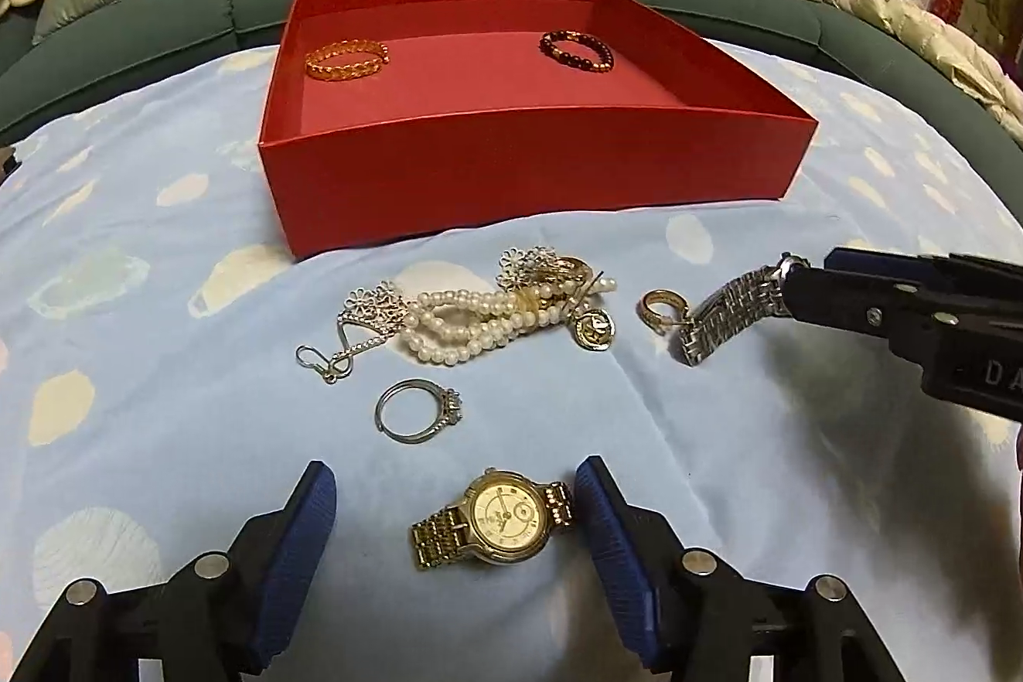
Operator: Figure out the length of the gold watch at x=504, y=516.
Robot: It's about 3.6 cm long.
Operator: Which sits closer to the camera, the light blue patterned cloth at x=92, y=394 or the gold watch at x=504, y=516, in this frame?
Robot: Looks like the gold watch.
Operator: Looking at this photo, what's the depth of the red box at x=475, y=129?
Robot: The camera is 14.0 cm from the red box at x=475, y=129.
